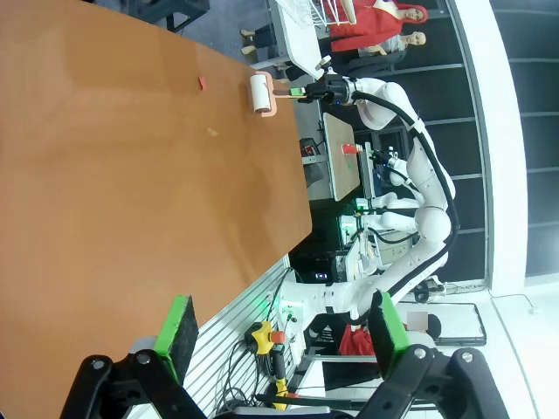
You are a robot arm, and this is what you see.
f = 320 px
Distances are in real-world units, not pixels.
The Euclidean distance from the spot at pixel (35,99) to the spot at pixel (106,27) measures 19 cm.
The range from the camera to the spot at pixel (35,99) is 28 cm.
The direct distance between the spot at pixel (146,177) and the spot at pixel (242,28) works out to 256 cm.
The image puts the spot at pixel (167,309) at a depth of 48 cm.
